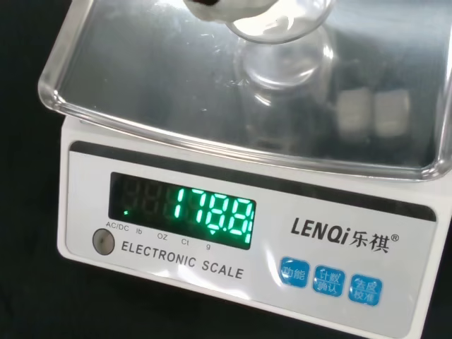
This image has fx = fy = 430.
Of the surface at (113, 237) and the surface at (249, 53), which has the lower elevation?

the surface at (113, 237)

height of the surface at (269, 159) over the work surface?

7.0 cm

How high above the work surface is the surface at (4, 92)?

0.0 cm

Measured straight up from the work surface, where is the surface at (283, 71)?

6.5 cm

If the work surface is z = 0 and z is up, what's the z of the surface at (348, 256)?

3.6 cm

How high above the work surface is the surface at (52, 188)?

0.0 cm

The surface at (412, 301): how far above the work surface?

3.0 cm

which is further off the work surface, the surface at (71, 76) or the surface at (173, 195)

the surface at (71, 76)

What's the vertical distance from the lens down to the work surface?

24.0 cm

